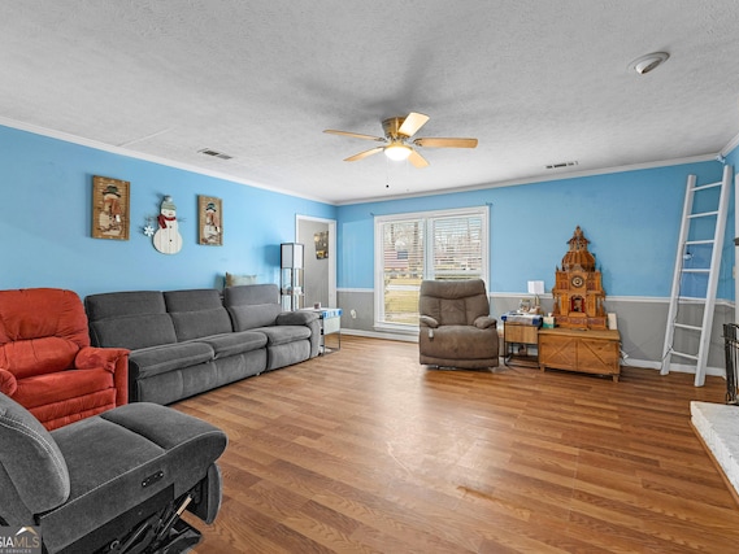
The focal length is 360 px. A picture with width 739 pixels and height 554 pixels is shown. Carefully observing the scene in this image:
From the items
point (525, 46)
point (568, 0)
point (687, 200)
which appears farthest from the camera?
point (687, 200)

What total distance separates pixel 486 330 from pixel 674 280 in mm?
2253

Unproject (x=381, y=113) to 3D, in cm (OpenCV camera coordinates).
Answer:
(10, -135, 298)

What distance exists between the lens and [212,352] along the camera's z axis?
3.68 meters

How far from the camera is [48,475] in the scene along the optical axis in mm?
1138

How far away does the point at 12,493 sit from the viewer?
1.13m

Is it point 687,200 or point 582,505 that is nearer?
point 582,505

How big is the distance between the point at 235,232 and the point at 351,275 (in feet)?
8.00

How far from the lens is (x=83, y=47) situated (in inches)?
83.9

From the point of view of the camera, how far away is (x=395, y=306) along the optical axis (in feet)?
21.3

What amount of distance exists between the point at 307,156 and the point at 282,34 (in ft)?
7.19

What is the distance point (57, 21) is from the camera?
1.91 m

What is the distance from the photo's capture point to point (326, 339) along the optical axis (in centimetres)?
659

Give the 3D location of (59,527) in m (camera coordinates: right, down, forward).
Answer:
(-1.00, 0.81, 1.17)

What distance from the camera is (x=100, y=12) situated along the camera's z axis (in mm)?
1832

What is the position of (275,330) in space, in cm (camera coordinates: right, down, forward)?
(-119, 68, 459)

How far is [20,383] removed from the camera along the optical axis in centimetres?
249

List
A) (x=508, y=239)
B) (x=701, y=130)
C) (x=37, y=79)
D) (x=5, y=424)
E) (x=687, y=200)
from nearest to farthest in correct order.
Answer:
1. (x=5, y=424)
2. (x=37, y=79)
3. (x=701, y=130)
4. (x=687, y=200)
5. (x=508, y=239)

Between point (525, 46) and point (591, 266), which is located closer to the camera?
point (525, 46)

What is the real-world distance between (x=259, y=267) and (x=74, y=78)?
3264 millimetres

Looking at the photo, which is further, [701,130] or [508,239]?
[508,239]

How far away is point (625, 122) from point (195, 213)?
4783mm

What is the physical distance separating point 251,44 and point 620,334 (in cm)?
509
